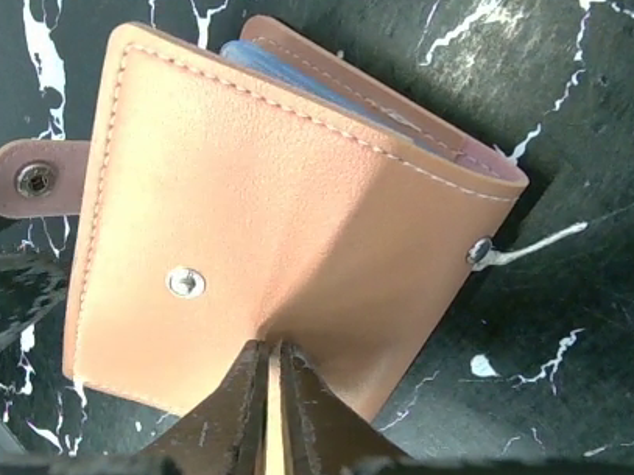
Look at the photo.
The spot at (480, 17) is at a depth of 5 inches.
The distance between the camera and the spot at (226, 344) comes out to 5 inches.
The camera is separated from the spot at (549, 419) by 5 inches.
